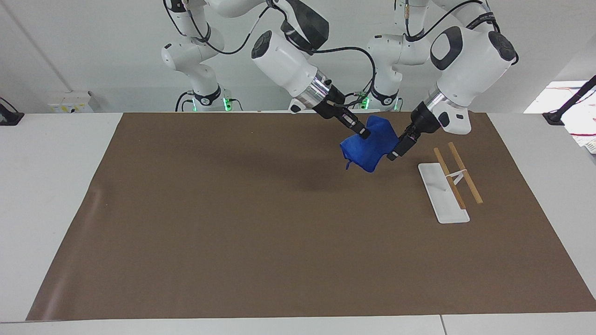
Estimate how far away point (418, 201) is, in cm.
99.6
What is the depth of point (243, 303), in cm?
80.0
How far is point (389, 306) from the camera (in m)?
0.801
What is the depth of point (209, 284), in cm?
82.7
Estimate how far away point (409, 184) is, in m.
1.038
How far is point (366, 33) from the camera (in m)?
1.620
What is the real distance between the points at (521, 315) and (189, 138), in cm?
123.9
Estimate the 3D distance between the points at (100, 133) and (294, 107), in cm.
90.7
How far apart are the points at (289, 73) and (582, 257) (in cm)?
108.5
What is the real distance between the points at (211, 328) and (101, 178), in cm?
66.9
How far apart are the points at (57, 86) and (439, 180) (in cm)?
222.1
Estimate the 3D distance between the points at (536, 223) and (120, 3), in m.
2.025
